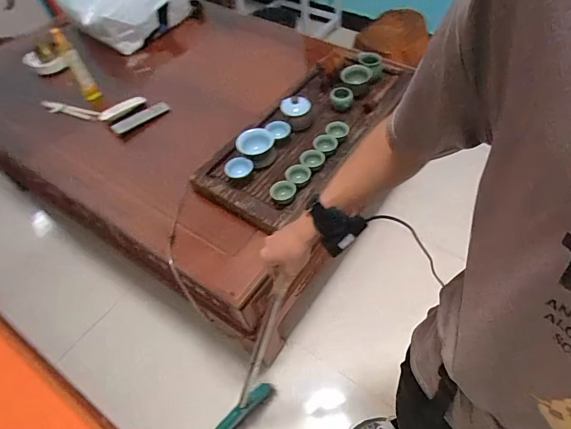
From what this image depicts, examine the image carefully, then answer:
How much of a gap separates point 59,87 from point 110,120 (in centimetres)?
41.5

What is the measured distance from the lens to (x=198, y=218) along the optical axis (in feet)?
3.268

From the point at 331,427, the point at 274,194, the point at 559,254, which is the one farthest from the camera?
the point at 331,427

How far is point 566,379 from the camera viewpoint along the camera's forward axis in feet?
0.806

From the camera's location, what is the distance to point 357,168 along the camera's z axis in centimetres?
44.9

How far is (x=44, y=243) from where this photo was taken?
68.49 inches

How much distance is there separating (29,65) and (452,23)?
1.529 m

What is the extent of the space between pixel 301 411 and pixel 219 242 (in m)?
0.602

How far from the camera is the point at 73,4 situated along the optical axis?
149.1cm

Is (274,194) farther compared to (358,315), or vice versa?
(358,315)

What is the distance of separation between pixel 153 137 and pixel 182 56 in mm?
521

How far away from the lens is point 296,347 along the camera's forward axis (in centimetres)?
120.8

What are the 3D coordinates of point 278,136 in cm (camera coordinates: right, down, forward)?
(-1.4, -20.8, 102.2)

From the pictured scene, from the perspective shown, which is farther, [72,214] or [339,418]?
[72,214]

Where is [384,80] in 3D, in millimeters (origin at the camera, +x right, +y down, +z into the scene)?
(297, -398, 1115)

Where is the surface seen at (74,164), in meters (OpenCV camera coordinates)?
(-0.602, -0.140, 1.140)

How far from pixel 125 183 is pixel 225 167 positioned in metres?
0.293

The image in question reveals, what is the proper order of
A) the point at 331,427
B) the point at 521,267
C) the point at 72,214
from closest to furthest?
1. the point at 521,267
2. the point at 331,427
3. the point at 72,214

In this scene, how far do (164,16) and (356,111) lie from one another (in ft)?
2.927

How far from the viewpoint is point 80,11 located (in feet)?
5.053

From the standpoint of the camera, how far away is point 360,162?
0.447 m

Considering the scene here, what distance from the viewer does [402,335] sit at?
1148mm

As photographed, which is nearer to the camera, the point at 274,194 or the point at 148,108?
the point at 274,194
